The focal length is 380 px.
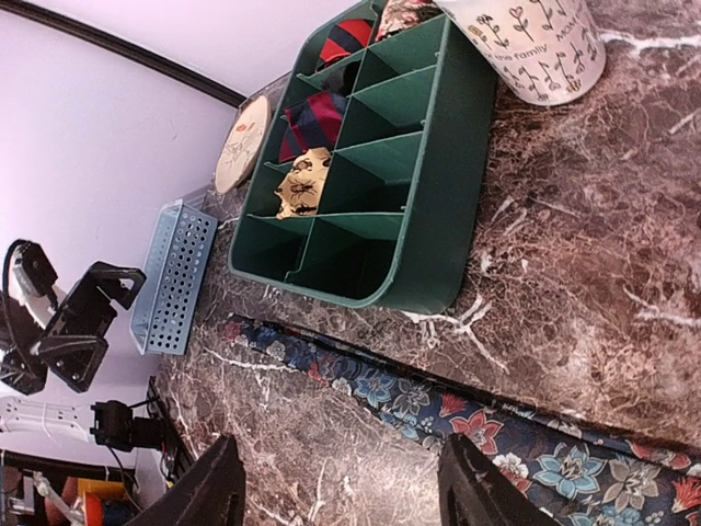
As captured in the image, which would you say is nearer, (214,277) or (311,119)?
(311,119)

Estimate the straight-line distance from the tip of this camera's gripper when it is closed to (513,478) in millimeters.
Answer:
160

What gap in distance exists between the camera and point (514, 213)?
0.796ft

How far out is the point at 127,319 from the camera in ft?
2.562

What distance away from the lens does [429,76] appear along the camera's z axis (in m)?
0.255

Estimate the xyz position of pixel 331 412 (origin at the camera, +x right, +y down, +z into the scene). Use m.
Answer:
(-0.008, 0.136, 0.325)

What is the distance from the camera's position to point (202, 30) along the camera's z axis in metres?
0.610

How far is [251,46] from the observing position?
2.103ft

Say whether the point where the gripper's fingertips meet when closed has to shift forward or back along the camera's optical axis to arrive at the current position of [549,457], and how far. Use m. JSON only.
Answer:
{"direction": "forward", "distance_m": 0.073}

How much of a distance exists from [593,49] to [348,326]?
0.300 metres

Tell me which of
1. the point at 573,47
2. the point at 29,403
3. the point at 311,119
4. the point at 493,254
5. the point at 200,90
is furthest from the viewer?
the point at 200,90

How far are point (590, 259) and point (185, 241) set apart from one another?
0.624 metres

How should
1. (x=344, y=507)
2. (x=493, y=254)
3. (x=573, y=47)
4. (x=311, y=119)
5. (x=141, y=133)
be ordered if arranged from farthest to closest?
(x=141, y=133), (x=311, y=119), (x=344, y=507), (x=493, y=254), (x=573, y=47)

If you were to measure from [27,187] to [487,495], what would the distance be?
3.006ft

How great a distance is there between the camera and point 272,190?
0.398 m

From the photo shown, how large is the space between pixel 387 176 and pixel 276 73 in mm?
549

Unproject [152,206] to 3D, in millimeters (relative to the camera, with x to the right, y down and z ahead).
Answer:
(-433, -132, 788)

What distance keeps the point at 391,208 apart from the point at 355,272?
0.211 ft

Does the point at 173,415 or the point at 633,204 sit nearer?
the point at 633,204

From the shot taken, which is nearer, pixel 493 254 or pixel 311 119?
pixel 493 254

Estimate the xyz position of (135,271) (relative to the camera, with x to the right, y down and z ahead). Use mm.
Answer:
(-212, 8, 350)

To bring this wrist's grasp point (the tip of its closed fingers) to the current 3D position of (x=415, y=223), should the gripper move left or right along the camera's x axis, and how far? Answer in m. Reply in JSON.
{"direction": "right", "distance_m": 0.042}

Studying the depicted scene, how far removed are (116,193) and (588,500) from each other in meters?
0.916

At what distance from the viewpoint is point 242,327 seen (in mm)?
468

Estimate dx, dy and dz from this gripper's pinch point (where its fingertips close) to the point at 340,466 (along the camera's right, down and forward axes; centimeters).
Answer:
(0.0, 12.6, 20.4)

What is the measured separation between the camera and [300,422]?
0.354m

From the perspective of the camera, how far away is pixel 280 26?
559 millimetres
